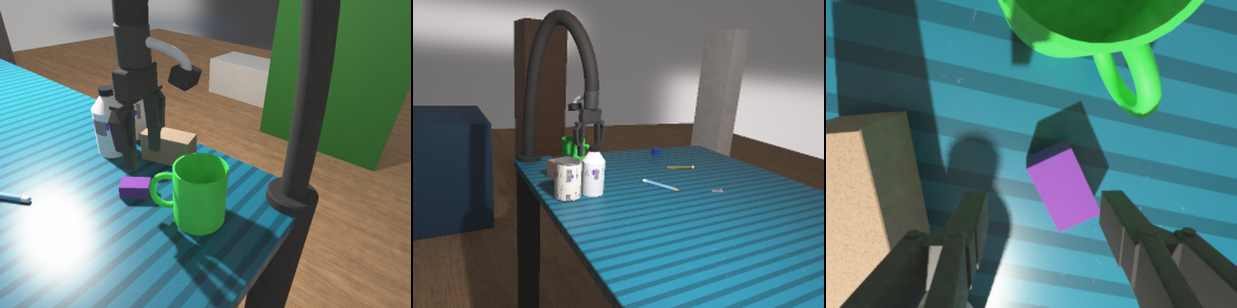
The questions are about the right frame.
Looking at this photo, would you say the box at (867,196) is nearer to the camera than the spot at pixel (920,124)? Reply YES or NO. YES
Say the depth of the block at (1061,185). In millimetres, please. 198 millimetres
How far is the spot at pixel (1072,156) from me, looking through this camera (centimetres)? 19.2 centimetres
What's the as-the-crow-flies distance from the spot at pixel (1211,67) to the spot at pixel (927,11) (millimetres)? 187 millimetres
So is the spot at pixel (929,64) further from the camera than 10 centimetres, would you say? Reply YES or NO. YES
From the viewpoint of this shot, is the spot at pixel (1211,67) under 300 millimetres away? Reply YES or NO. YES
